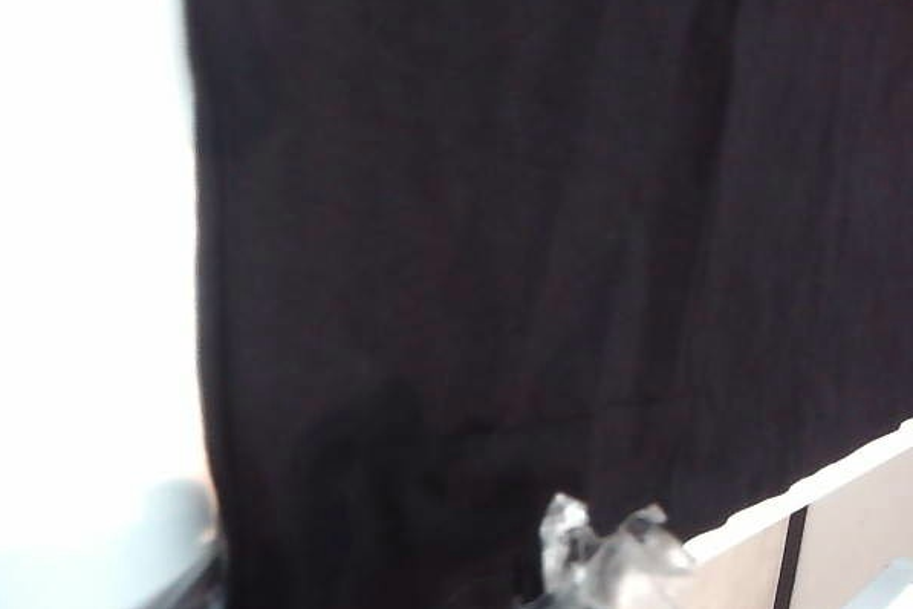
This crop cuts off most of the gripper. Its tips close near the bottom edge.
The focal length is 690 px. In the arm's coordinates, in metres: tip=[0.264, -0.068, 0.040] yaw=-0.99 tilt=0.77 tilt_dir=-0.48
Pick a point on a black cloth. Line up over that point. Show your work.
Black cloth: at (557, 199)
Going straight down, the gripper lands at: (310, 535)
Gap right in the image ≈ 0.054 m
Gap up in the image ≈ 0.052 m
Image right, in the arm's axes = (cos(yaw), sin(yaw)) = (cos(-0.99), sin(-0.99)) = (0.549, -0.836)
Image up, in the arm's axes = (-sin(yaw), cos(yaw)) = (0.836, 0.549)
Move = gap right × image right + gap up × image up = 0.054 × (0.549, -0.836) + 0.052 × (0.836, 0.549) = (0.073, -0.017) m
Goal = tip + move = (0.264, -0.068) + (0.073, -0.017) = (0.337, -0.085) m
Length of the move = √(0.073² + (-0.017)²) = 0.075 m
Lined up before the move (within 0.02 m)? 0.075 ≥ 0.02, so no
